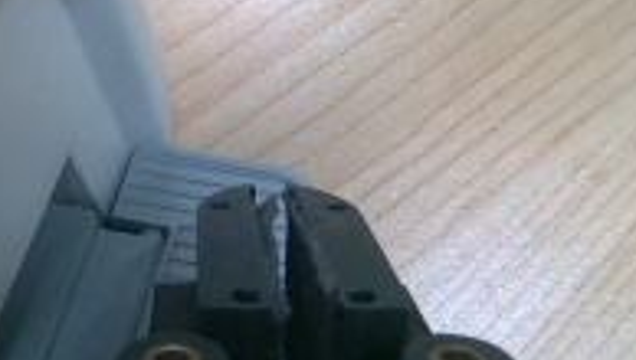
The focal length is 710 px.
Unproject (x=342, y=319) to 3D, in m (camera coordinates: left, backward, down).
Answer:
(-0.002, -0.074, 0.014)

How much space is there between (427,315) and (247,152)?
4.8 centimetres

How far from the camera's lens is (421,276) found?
0.13 meters

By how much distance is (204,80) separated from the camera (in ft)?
0.51

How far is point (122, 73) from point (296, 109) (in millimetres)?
43

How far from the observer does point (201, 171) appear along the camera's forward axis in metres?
0.12

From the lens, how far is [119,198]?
0.409 feet

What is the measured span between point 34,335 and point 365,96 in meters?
0.09

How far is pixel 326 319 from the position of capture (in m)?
0.08

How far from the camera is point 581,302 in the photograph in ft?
0.41

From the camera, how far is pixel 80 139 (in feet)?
0.36

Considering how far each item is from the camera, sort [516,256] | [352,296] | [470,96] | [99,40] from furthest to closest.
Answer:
[470,96], [516,256], [99,40], [352,296]

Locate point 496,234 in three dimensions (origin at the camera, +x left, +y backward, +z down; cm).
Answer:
(-3.1, -13.2, 1.0)

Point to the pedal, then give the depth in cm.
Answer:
(185, 181), 12.3 cm

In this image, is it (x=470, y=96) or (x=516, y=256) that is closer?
(x=516, y=256)

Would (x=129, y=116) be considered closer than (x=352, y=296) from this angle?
No

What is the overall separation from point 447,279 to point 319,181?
0.100ft

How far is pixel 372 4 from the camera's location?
0.17m
